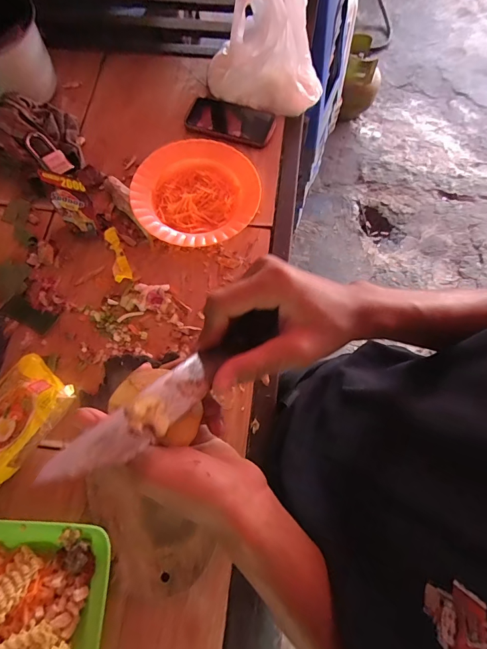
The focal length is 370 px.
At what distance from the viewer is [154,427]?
0.206 m

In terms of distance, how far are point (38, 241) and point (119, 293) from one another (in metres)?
0.187

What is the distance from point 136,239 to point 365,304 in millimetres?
480

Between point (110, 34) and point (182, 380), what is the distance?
87.5 cm

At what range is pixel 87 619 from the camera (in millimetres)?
449

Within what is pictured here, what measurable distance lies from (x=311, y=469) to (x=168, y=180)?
0.544 m

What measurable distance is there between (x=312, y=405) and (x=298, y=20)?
2.030 ft

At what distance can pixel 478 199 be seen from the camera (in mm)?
1766

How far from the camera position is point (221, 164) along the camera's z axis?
26.49 inches

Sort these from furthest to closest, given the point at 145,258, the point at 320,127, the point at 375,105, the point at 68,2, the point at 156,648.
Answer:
1. the point at 375,105
2. the point at 320,127
3. the point at 68,2
4. the point at 145,258
5. the point at 156,648

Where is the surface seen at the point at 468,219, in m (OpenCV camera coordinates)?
(1.044, -0.486, 1.728)

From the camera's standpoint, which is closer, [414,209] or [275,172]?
[275,172]

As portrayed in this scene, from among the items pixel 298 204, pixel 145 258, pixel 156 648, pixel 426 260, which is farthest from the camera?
pixel 426 260

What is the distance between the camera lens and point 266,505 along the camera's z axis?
9.62 inches

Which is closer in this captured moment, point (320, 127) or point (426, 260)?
point (320, 127)

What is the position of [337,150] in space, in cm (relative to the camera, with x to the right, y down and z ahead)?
(46.4, -86.0, 183.6)

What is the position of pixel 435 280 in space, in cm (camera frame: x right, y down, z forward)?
(86.0, -19.8, 166.5)

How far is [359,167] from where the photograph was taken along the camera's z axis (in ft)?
6.058

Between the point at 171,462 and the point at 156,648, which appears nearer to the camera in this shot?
the point at 171,462

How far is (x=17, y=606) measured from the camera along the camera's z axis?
0.445 metres

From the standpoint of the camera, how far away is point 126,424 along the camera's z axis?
20.5 cm

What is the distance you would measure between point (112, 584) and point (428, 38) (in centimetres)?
295.6

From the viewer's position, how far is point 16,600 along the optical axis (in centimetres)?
44.6
